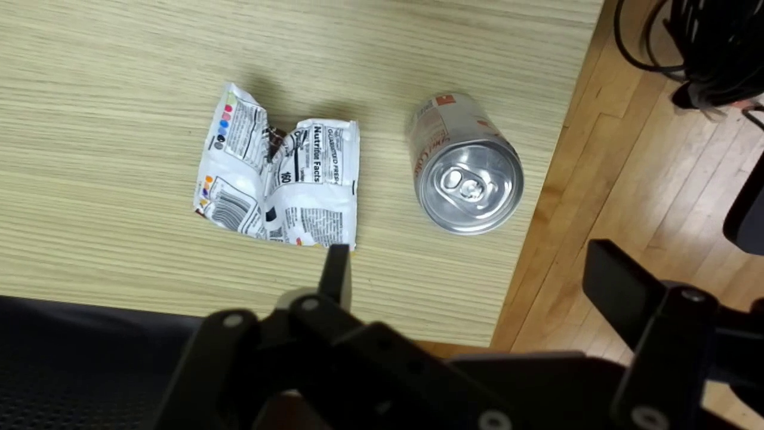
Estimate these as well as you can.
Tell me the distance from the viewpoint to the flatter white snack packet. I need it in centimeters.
29.7 centimetres
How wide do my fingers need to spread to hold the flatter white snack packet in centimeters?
11.2 centimetres
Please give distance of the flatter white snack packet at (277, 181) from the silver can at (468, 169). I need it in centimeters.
13.9 centimetres
